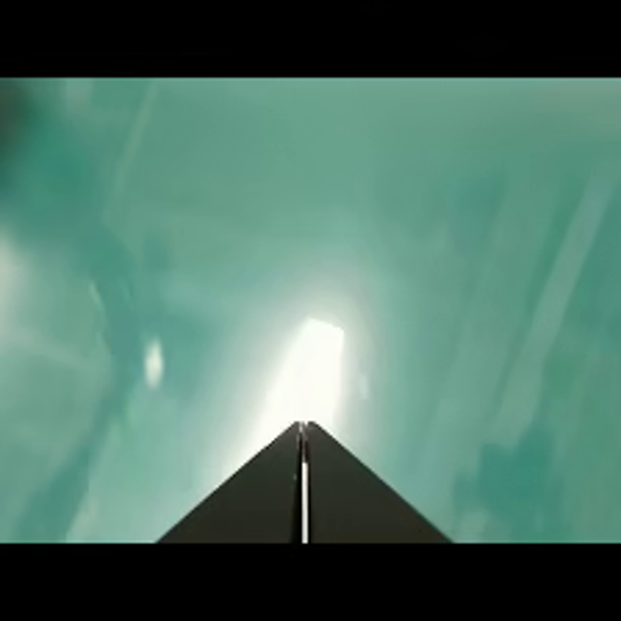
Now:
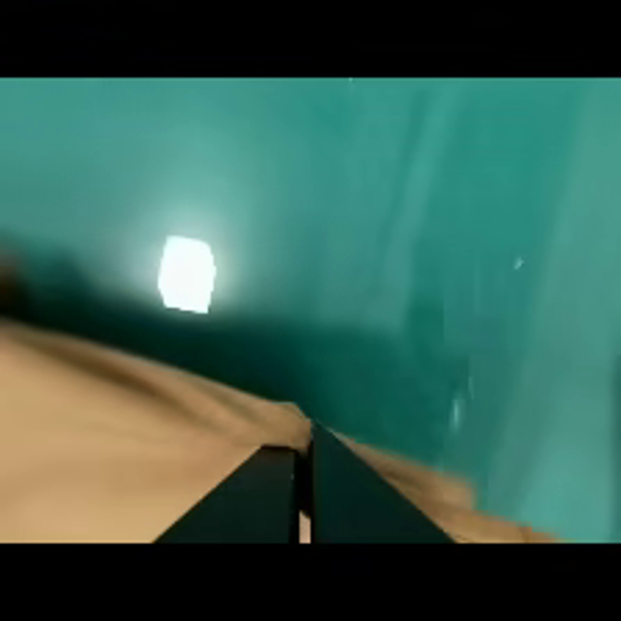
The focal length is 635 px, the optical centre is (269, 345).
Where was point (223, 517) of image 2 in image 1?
on the gripper
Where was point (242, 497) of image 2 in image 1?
on the gripper
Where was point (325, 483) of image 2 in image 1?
on the gripper
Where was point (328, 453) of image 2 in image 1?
on the gripper
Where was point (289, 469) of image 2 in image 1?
on the gripper
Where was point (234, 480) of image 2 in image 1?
on the gripper
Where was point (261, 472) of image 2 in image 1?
on the gripper
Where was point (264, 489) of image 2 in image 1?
on the gripper
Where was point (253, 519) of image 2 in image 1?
on the gripper
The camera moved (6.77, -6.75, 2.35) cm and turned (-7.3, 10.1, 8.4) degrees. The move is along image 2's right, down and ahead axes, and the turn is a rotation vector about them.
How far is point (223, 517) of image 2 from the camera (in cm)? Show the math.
Match in image 1: it moves with the camera, so can't triangulate
Estimated depth ≈ 11.2 cm
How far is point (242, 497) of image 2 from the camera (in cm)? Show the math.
Match in image 1: it moves with the camera, so can't triangulate
Estimated depth ≈ 12.1 cm
